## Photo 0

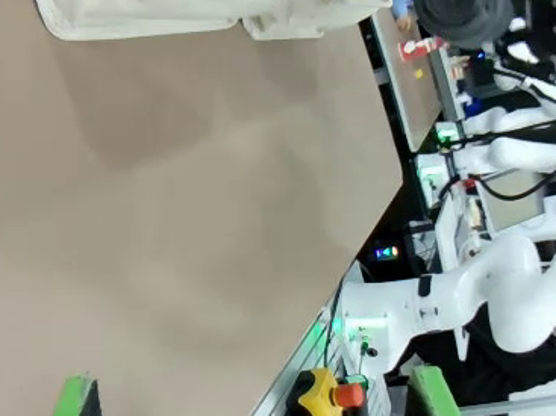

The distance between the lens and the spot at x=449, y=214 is 245.8 cm.
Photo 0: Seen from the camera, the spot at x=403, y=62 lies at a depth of 205.0 cm.
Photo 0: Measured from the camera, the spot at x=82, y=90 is 34.4 cm away.
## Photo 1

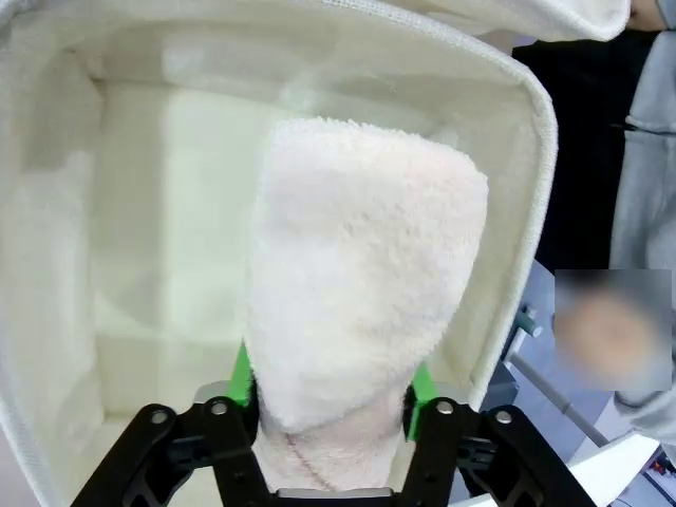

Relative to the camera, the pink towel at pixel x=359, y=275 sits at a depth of 9.0 cm.
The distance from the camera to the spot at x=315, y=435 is 10.4 cm.
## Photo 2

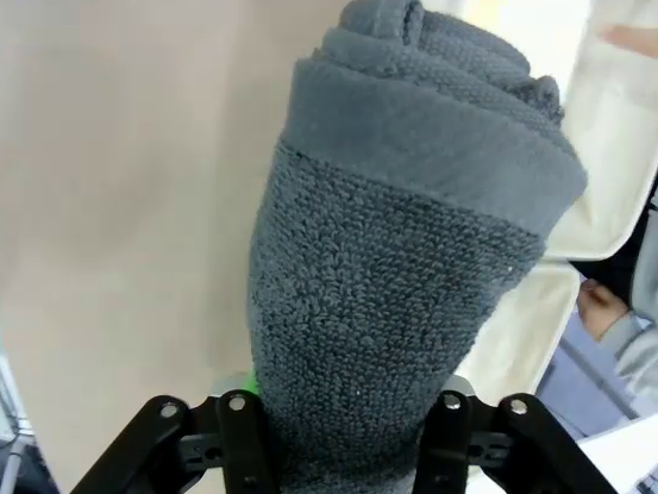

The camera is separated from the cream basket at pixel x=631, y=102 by 29.1 cm.
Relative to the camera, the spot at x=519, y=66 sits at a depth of 8.4 cm.
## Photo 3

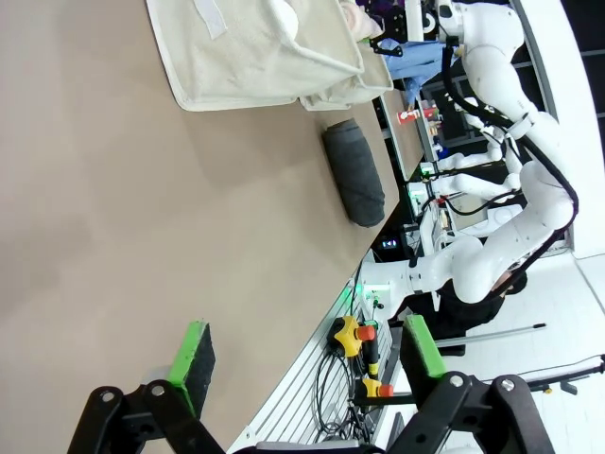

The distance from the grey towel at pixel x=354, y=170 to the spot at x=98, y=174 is 47.1 cm.
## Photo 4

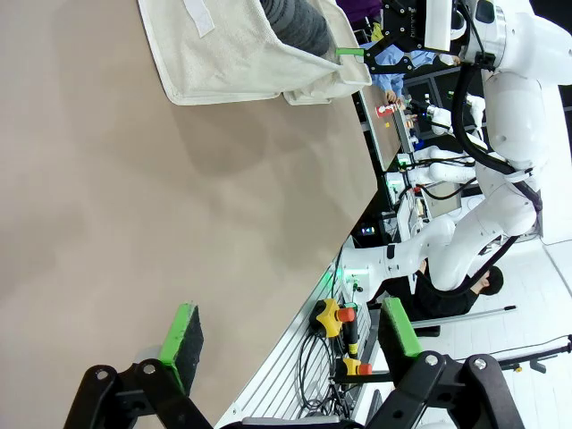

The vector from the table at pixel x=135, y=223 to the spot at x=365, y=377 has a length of 69.8 cm.
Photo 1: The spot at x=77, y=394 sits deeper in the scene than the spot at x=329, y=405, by 8.9 cm.
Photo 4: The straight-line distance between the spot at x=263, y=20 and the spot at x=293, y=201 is 32.3 cm.
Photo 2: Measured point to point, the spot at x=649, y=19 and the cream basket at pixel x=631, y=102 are 8.0 cm apart.
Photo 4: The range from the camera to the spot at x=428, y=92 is 394.9 cm.
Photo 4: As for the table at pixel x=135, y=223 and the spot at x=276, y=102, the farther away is the spot at x=276, y=102.
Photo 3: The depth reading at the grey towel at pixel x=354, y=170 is 62.3 cm.
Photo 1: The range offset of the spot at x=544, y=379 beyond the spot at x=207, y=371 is 138.1 cm.
